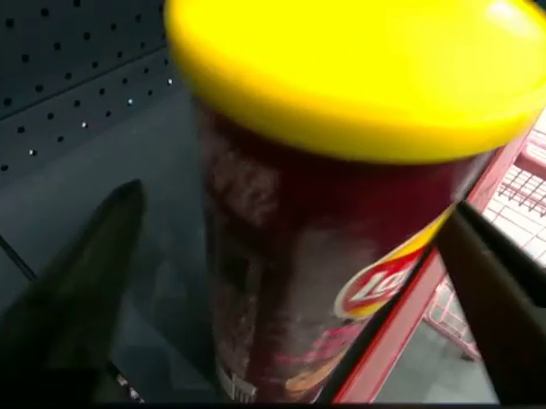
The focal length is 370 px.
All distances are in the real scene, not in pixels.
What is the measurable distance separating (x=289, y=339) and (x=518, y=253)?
6.5 cm

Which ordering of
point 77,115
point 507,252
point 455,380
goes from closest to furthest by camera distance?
point 507,252 < point 77,115 < point 455,380

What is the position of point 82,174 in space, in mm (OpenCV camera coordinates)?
(-169, -26, 321)

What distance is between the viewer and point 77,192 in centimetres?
30.8

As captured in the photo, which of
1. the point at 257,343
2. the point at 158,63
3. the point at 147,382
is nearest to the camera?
the point at 257,343

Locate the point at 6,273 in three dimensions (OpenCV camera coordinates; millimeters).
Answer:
(-192, 50, 256)

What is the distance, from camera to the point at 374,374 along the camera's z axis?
0.795ft

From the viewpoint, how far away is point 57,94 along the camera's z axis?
0.992ft

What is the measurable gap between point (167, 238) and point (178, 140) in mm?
119

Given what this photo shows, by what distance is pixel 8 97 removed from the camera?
272mm

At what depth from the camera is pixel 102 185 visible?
31.5cm

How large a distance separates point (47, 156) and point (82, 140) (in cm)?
3.4

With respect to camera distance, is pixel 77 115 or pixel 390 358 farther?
pixel 77 115

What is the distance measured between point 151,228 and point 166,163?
0.077 m

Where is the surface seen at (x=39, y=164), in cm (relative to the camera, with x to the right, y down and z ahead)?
(-20.4, -3.5, 31.5)

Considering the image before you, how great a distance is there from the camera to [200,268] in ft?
0.888

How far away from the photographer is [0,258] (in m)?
0.264

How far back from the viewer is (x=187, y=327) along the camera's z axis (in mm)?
240

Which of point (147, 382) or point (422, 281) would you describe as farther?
point (422, 281)

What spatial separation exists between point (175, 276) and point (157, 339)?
0.152ft

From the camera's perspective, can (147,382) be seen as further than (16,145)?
No

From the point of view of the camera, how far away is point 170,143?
0.359 m
